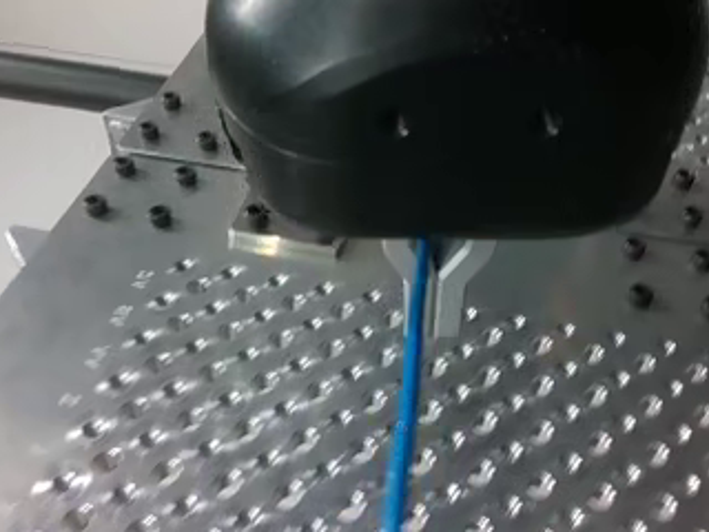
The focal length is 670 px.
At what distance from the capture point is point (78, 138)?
5.028 feet

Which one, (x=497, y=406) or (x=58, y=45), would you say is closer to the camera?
(x=497, y=406)

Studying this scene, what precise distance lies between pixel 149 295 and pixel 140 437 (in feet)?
0.22

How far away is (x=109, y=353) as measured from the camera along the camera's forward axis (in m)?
0.25

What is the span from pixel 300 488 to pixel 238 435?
2.9 cm

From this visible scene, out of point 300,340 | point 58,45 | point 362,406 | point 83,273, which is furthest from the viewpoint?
point 58,45

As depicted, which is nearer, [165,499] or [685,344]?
[165,499]

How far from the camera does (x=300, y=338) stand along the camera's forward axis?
260mm

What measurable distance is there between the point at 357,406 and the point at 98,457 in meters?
0.09

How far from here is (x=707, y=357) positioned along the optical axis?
26.2 centimetres

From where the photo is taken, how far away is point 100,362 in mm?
249

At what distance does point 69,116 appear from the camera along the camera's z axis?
158.8cm

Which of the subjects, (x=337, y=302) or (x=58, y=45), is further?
(x=58, y=45)

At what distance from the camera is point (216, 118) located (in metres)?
0.37

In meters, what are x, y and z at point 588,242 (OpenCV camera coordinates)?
(0.108, -0.011, 0.308)

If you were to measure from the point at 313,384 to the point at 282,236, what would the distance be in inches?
3.03

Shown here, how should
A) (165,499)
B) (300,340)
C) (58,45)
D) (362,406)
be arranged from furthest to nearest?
1. (58,45)
2. (300,340)
3. (362,406)
4. (165,499)

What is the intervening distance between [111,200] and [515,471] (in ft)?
0.70

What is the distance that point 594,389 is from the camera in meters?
0.25

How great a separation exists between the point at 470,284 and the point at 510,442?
0.08m

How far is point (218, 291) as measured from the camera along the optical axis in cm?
27.7

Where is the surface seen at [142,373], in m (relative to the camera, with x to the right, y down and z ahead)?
(-0.076, 0.039, 0.247)

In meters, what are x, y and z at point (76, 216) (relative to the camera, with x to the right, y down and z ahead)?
(-0.123, -0.022, 0.306)
